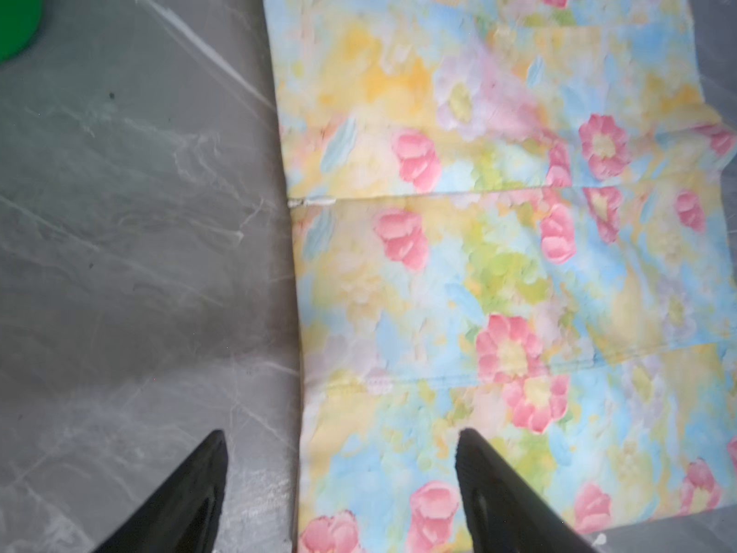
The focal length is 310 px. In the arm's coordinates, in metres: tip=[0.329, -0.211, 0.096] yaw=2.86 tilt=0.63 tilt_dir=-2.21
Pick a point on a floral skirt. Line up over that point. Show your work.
Floral skirt: pixel (507, 144)
Where the gripper would land: (311, 397)
Error right in the picture ≈ 0.123 m
Error up in the picture ≈ 0.136 m
Picture right, in the arm's axes = (cos(yaw), sin(yaw)) = (cos(2.86), sin(2.86)) = (-0.961, 0.278)
Picture up, in the arm's axes = (-sin(yaw), cos(yaw)) = (-0.278, -0.961)
Move = error right × picture right + error up × picture up = 0.123 × (-0.961, 0.278) + 0.136 × (-0.278, -0.961) = (-0.156, -0.097) m
Goal = tip + move = (0.329, -0.211) + (-0.156, -0.097) = (0.173, -0.308) m
Distance to move = √((-0.156)² + (-0.097)²) = 0.184 m
Already lined up (within 0.02 m)? 0.184 ≥ 0.02, so no
